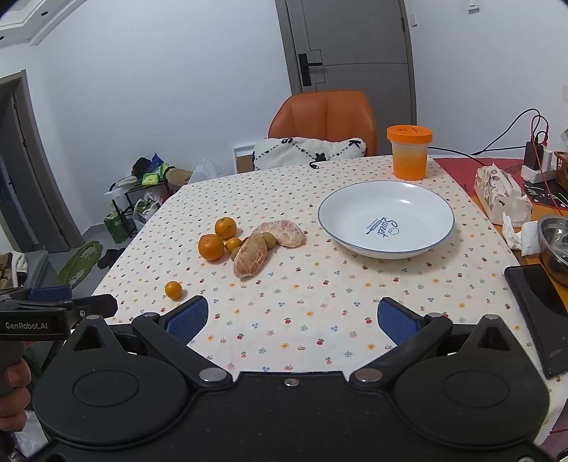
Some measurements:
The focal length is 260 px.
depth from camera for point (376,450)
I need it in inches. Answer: That's 1.3 inches.
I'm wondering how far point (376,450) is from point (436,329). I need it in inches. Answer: approx 2.1 inches
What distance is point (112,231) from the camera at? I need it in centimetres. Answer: I'd say 201.9 centimetres.
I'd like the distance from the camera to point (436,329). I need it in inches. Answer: It's 3.0 inches away.
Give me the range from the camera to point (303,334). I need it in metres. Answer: Estimated at 0.269 metres.
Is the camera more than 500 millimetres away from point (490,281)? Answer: No
